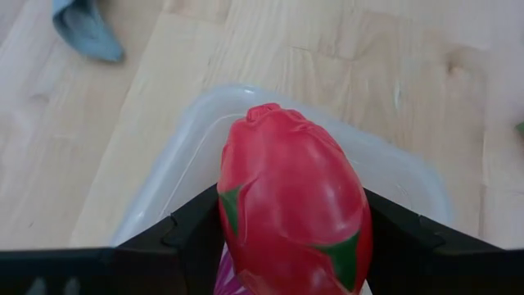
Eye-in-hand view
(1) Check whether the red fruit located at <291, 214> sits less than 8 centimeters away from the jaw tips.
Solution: yes
